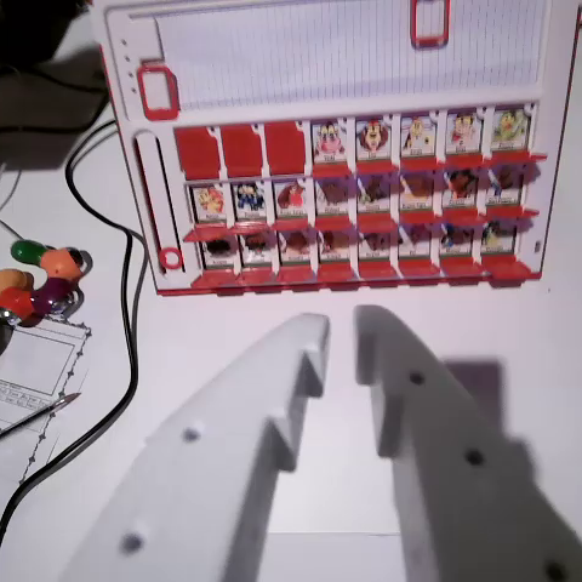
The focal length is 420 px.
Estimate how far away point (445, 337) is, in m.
0.32
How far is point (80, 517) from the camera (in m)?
0.29
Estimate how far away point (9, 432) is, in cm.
32.1
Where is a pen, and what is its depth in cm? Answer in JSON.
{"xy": [0, 431], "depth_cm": 32.2}
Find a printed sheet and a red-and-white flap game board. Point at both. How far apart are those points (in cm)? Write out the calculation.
Printed sheet: pixel (23, 369), depth ≈ 34.0 cm
Red-and-white flap game board: pixel (146, 194), depth ≈ 31.5 cm
Gap in the image plane ≈ 17.4 cm
Depth gap = 34.0 − 31.5 = 2.5 cm
Straight-line distance = √(gap in the image plane² + depth gap²) = √(17.4² + 2.5²) = 17.6 cm
